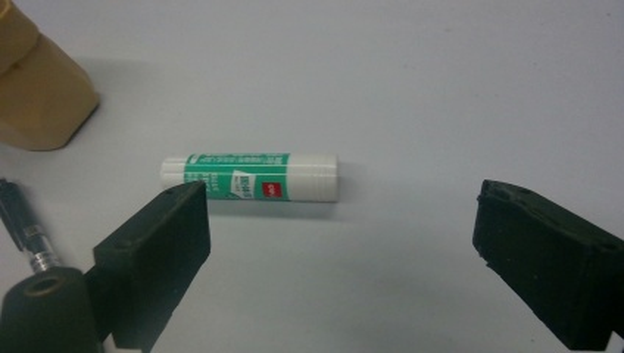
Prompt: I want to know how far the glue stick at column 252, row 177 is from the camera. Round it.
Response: 16 centimeters.

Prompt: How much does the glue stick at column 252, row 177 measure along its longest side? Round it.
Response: 9 centimeters.

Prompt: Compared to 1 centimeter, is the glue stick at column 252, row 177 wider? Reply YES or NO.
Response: YES.

